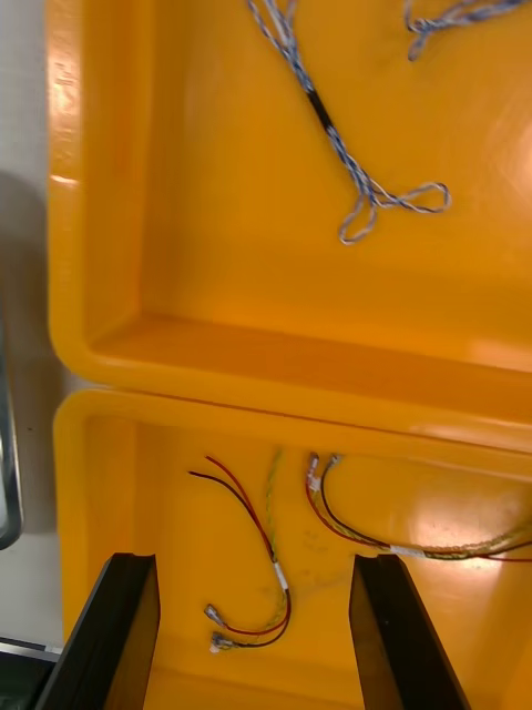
<question>What's the depth of the point at (169, 409) in this frame, in inches? No need to be exact. Return JSON.</question>
<answer>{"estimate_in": 8}</answer>
<question>how far away is the point at (349, 565) from the camera in this shot
(in inches) No need to be exact. Return JSON.</question>
<answer>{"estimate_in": 12}</answer>
<question>At what distance from the camera does the point at (504, 499) appear, in inches? No need to be exact. Return JSON.</question>
<answer>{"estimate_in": 11}</answer>
<question>Let me know whether the point at (403, 435) is farther from the camera than 13 in. Return JSON.</question>
<answer>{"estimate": false}</answer>
<question>the camera and the point at (417, 284) less than 5 in apart? Return JSON.</question>
<answer>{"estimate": false}</answer>
